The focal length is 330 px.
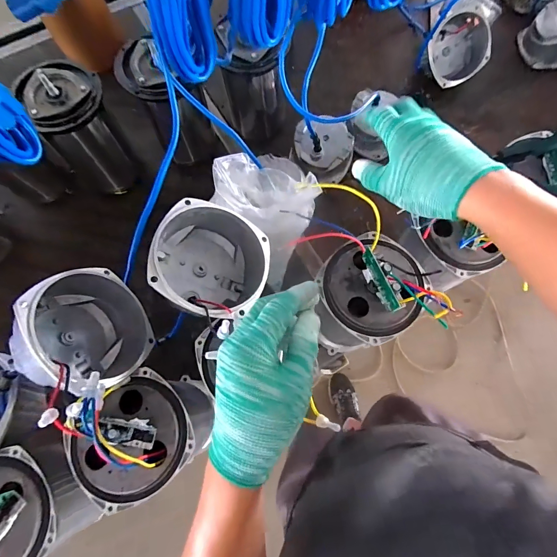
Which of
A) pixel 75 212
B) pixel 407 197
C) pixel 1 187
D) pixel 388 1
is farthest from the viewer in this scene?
pixel 75 212

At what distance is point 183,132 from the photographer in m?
0.69

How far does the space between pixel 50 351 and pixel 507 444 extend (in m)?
1.69

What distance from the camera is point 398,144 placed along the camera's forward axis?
0.30m

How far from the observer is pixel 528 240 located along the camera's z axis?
0.26 meters

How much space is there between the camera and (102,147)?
0.64 metres

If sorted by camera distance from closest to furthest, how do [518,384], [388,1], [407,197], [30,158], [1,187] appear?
1. [407,197]
2. [30,158]
3. [388,1]
4. [1,187]
5. [518,384]

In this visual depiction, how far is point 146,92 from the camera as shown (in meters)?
0.56

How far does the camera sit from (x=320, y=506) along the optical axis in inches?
12.56

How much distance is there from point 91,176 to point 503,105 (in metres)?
0.98

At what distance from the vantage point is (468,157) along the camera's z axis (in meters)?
0.28

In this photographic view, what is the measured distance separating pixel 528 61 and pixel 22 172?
3.927 ft

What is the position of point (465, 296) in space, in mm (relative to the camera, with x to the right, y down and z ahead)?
(838, 80, 1426)

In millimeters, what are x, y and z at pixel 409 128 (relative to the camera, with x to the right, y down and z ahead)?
(121, -137, 300)

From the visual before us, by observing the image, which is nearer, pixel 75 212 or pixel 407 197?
pixel 407 197

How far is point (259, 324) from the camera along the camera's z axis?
256 mm

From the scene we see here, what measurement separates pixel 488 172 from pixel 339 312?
21.3 cm

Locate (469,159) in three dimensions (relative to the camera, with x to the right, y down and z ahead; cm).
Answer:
(16.4, -10.2, 27.7)

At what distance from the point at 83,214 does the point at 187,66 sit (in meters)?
0.54

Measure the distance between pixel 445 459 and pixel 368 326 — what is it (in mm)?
158

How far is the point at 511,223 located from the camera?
0.26 meters

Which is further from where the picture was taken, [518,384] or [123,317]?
[518,384]
